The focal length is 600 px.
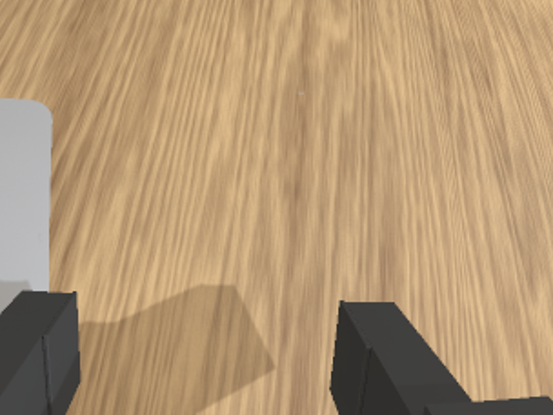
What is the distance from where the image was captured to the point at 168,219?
0.592ft

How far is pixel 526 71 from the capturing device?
32.3cm

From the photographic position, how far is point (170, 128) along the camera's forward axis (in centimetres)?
19.9

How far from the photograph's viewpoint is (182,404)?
152mm

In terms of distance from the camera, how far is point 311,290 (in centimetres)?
18.7

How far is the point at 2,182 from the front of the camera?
6.40 inches

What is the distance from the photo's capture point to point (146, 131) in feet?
0.639

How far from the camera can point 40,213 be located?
0.533 ft
